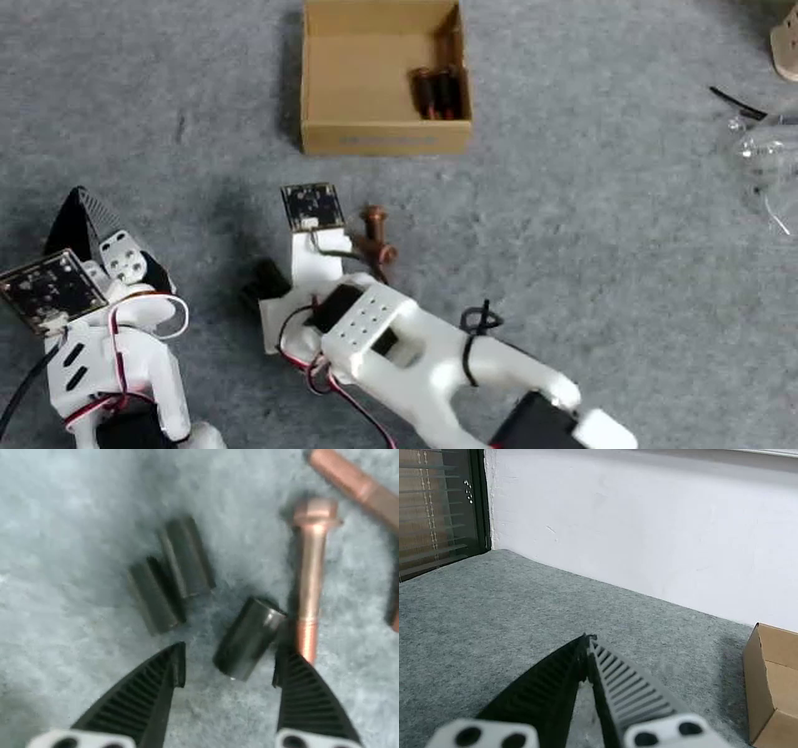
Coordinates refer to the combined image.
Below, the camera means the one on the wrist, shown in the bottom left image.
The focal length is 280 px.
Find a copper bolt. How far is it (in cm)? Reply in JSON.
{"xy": [309, 573], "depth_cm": 11.0}
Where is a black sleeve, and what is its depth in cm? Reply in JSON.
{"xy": [249, 637], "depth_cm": 11.4}
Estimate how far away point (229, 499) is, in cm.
12.6
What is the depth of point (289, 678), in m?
0.100
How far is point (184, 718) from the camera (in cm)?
13.8
